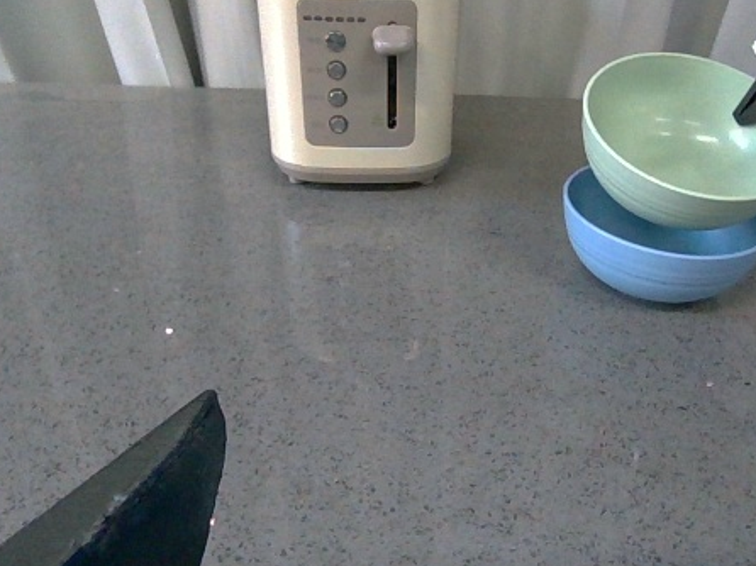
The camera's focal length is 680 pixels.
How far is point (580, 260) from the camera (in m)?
0.448
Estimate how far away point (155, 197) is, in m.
0.541
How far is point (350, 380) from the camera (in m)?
0.367
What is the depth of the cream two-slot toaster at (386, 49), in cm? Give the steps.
Actual size ≈ 14.1 cm
Endpoints: (263, 49), (455, 49)
Size in pixels = 455 - 263 = 192 px
Distance = focal length * actual size / size in pixels = 680 * 14.1 / 192 = 49.9 cm
